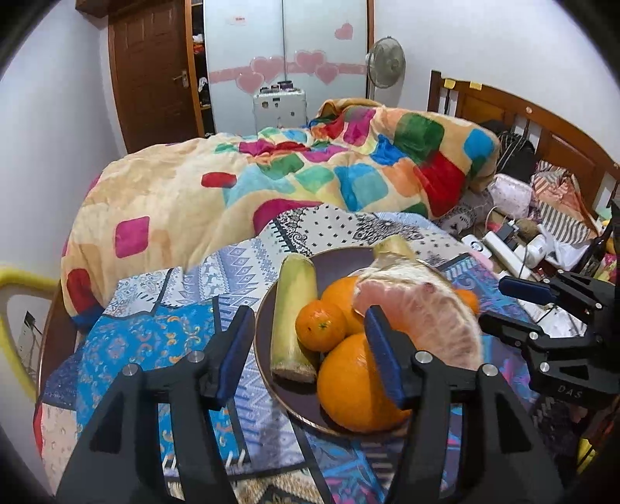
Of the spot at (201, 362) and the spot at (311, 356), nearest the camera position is the spot at (201, 362).
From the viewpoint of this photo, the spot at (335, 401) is 0.11 m away.
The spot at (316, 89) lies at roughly 1.66 m from the camera.
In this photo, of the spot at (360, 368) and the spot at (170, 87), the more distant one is the spot at (170, 87).
